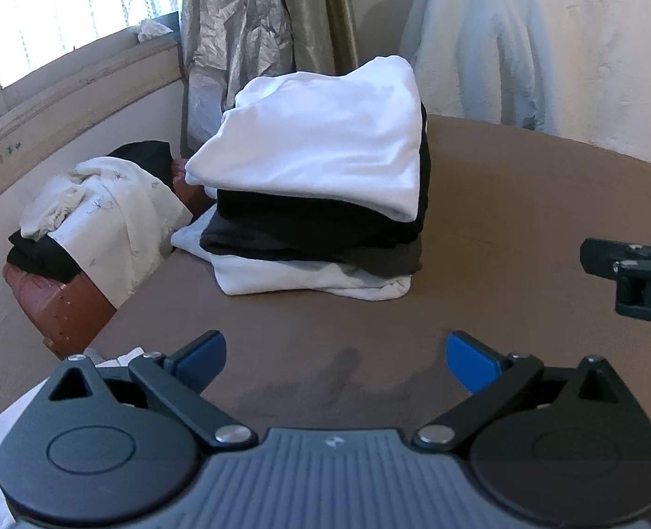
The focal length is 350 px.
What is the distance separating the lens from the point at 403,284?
381mm

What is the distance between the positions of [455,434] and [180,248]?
0.47m

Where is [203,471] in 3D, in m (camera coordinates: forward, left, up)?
(0.051, 0.022, -0.037)

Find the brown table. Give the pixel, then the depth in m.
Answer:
(514, 254), 0.397 m

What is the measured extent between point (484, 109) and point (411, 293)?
78.1 cm

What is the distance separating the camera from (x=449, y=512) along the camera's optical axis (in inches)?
1.62

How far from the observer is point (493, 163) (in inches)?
22.02

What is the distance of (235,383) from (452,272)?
27.0cm

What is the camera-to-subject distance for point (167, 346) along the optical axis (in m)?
0.35

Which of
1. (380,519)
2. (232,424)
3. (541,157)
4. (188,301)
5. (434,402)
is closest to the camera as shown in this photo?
(380,519)

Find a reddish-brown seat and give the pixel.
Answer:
(56, 296)

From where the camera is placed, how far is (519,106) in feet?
2.57

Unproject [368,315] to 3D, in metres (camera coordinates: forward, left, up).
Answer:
(0.362, -0.045, -0.053)

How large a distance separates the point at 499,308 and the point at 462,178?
26.7cm

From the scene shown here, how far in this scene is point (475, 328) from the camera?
1.080ft

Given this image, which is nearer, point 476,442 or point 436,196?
point 476,442

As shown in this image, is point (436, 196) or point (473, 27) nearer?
point (436, 196)

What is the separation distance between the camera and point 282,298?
38.9 cm

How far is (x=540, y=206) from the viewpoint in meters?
0.46
